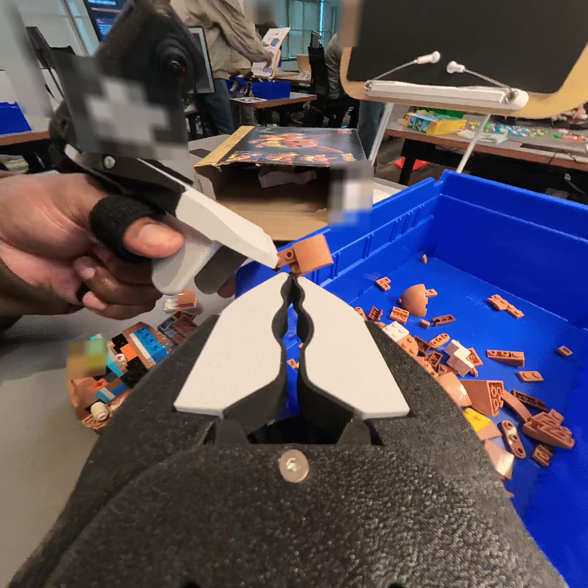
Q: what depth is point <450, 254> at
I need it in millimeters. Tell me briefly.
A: Point <450, 254> sits 313 millimeters from the camera.
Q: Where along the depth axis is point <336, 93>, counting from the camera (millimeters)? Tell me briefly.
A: Point <336, 93> sits 2992 millimeters from the camera.
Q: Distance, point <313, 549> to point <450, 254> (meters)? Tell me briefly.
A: Measured point to point, point <313, 549> and point <450, 254> are 0.348 meters apart.
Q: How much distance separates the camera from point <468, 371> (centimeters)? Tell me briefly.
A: From where the picture was taken, point <468, 371> is about 20.3 centimeters away.
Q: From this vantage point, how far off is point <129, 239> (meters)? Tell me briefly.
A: The distance between the lens and point <129, 239> is 0.123 meters.
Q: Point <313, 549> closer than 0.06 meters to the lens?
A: yes
